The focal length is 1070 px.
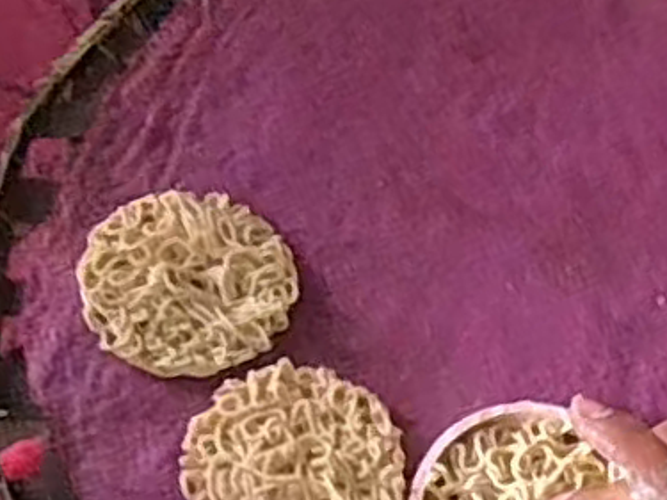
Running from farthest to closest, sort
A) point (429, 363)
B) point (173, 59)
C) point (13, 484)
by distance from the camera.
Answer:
1. point (173, 59)
2. point (429, 363)
3. point (13, 484)

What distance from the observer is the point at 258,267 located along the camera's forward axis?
1.348ft

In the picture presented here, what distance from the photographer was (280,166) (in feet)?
1.434

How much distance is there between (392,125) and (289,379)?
0.407ft

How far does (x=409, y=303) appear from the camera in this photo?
0.416m

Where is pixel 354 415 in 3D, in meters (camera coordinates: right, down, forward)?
(0.008, 0.060, 0.385)

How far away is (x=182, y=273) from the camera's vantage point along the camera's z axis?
40.4cm

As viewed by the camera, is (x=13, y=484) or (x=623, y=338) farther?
(x=623, y=338)

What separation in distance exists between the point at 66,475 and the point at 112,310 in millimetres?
62

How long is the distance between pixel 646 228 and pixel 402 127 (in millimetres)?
110

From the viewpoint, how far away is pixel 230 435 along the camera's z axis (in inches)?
14.78

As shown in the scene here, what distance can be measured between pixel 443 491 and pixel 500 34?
21.2cm

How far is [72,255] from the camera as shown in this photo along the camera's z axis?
40.8 cm

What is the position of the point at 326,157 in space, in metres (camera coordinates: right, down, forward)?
(-0.003, -0.037, 0.442)

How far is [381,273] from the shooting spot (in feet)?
1.380

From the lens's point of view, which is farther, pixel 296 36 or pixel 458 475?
pixel 296 36

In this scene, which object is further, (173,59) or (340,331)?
(173,59)

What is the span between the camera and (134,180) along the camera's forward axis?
1.397 ft

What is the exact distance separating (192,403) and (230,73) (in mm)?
143

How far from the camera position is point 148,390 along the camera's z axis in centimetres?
38.9

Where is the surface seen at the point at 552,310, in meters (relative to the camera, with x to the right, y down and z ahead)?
(0.087, 0.024, 0.421)

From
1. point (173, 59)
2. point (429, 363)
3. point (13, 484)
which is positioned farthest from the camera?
point (173, 59)
